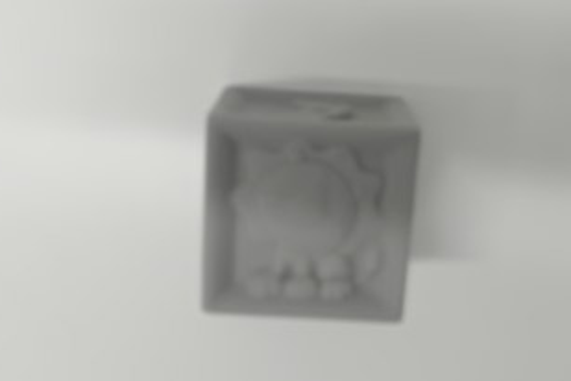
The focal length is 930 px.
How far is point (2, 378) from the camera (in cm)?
31.3
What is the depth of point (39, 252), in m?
0.30
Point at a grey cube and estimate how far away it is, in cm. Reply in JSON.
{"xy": [311, 171], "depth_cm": 24.1}
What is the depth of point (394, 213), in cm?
24.3
